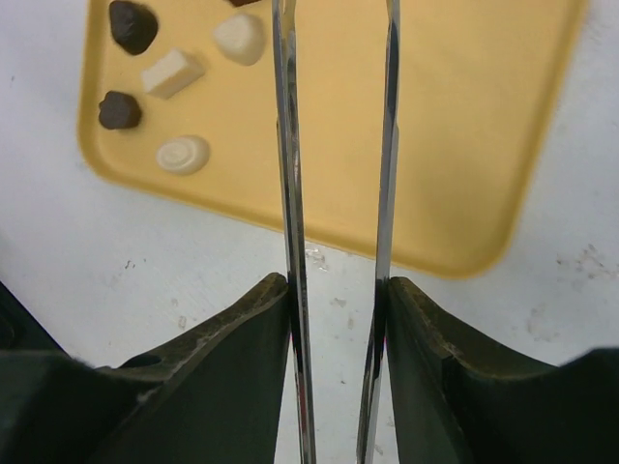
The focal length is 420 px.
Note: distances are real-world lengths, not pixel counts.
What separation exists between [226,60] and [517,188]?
0.204 m

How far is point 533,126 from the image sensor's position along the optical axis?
0.761ft

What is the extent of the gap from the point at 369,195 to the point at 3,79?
302mm

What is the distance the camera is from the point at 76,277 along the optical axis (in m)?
0.357

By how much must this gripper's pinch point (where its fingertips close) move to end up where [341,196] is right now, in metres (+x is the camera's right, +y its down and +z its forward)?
(0.012, -0.041, 0.127)

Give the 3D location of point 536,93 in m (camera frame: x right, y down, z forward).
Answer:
(0.130, -0.080, 0.230)

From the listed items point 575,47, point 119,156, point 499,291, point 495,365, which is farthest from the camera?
point 119,156

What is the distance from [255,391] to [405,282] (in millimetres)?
58

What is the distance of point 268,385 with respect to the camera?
4.25 inches

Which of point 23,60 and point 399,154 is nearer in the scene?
point 399,154

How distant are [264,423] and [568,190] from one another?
223mm

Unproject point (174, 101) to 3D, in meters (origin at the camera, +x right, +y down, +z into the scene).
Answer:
(-0.093, -0.091, 0.300)

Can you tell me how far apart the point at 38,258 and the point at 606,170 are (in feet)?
1.389

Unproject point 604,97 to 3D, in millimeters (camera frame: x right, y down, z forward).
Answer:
(167, -76, 222)

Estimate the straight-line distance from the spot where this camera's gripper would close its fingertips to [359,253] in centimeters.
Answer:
12.8

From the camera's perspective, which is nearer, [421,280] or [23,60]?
[421,280]

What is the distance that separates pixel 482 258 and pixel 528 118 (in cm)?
8.7

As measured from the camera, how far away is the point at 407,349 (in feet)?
0.320

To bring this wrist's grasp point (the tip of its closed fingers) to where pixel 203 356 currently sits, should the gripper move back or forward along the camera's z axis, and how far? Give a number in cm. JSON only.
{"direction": "back", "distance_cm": 7.3}

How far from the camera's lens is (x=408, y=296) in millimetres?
114

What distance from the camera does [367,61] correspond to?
0.257m

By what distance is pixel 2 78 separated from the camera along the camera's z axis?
0.345m

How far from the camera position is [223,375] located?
71mm

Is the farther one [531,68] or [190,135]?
[190,135]

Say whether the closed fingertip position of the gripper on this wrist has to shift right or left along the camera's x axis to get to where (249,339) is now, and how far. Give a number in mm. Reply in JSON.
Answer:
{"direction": "left", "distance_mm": 22}

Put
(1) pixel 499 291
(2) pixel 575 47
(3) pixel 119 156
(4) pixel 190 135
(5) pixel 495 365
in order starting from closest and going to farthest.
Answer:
(5) pixel 495 365
(2) pixel 575 47
(1) pixel 499 291
(4) pixel 190 135
(3) pixel 119 156

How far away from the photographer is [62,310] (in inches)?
14.48
